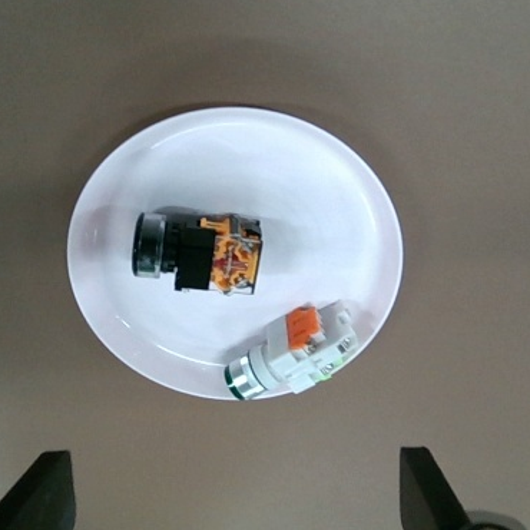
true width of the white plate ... 184 mm.
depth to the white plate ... 311 mm.
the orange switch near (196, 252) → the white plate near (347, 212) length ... 87 mm.
